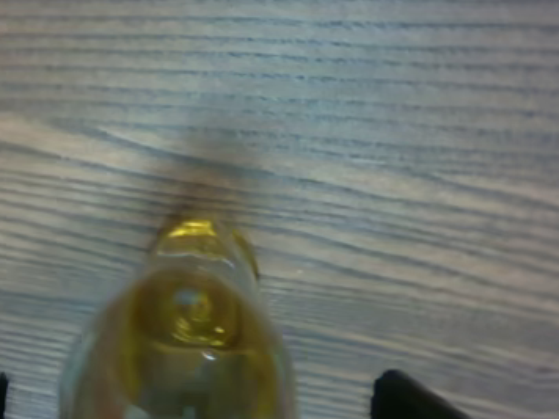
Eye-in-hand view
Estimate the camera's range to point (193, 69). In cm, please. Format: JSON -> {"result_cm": 20.2}
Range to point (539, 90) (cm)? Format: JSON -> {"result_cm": 21.9}
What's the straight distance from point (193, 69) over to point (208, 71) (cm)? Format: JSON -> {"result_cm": 0.6}
